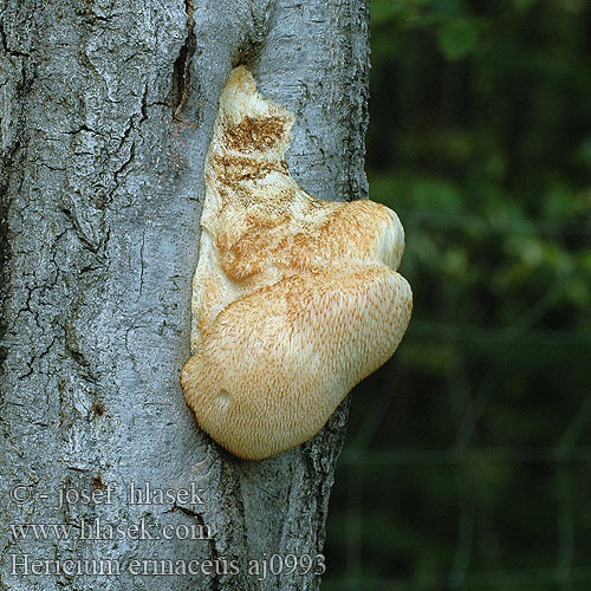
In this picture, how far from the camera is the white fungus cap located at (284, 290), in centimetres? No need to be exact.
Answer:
It's about 80 cm away.
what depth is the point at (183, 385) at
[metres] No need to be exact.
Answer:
It's about 0.79 m away.
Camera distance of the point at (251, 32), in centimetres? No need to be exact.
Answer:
It's roughly 82 cm from the lens.
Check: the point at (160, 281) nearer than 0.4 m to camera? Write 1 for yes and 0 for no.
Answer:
0
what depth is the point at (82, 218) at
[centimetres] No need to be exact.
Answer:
78 cm from the camera.
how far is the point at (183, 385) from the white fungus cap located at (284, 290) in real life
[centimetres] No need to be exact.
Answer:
Estimated: 9 cm.
